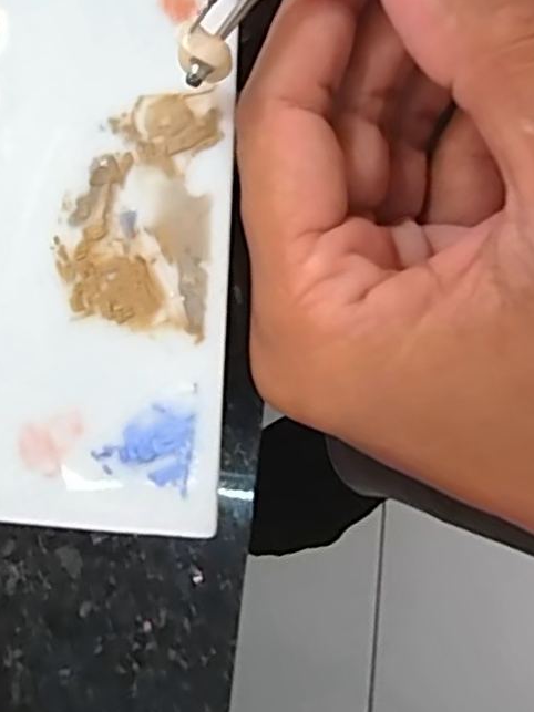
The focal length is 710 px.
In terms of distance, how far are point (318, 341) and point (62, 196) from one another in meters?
0.050

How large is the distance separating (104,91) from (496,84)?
2.57 inches

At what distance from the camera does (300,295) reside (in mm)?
117

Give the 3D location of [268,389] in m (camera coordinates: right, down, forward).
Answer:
(0.000, 0.005, 0.126)

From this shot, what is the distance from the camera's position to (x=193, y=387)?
0.121 meters

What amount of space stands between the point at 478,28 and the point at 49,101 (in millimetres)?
72

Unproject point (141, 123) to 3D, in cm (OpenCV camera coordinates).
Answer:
(-2.2, -4.2, 12.2)

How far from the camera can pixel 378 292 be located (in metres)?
0.117

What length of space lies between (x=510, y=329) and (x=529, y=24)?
4.4cm

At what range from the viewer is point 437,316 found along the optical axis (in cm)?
11.7

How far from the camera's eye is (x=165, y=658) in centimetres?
13.0

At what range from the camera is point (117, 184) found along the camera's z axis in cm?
12.0

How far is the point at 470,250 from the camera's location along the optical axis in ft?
0.399

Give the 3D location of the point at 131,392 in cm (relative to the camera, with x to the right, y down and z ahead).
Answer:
(-2.3, 0.6, 12.0)

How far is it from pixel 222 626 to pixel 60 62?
0.103 m

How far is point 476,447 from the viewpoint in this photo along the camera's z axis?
119 mm

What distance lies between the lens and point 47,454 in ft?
0.382

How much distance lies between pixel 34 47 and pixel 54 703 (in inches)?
4.44
